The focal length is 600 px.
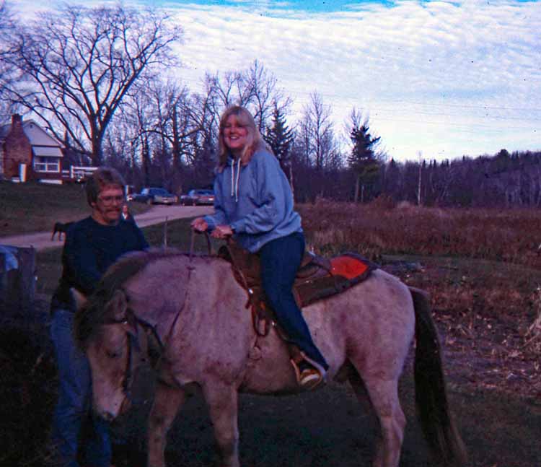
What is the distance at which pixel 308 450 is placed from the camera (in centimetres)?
487

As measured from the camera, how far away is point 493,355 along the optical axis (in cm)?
800

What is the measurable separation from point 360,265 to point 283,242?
2.48 ft

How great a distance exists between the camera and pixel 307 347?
3.95 meters

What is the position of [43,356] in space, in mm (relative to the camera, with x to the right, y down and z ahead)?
(-2050, 1108, 5453)

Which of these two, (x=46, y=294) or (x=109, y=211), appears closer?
(x=109, y=211)

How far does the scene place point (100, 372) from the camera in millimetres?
3281

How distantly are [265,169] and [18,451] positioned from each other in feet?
8.68

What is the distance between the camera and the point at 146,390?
6.18m

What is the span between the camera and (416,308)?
189 inches

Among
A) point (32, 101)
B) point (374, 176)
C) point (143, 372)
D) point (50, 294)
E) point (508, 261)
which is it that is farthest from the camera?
point (374, 176)

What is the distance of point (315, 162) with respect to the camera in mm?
76750

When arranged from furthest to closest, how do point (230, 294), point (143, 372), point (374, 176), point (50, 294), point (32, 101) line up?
point (374, 176) → point (32, 101) → point (50, 294) → point (143, 372) → point (230, 294)

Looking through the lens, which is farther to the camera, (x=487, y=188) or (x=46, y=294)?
(x=487, y=188)

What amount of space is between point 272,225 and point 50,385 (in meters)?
2.65

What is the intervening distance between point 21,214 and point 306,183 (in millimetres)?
33742

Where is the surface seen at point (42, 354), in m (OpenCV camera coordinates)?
(-2.01, 1.06, 5.32)

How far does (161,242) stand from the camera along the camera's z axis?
1939 cm

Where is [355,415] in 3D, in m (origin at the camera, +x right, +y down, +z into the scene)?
(0.80, 1.72, 5.70)

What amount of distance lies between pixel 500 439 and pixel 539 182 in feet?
207

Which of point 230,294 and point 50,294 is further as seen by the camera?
point 50,294

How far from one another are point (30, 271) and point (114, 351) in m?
4.59

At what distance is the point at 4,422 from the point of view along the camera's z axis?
453 centimetres
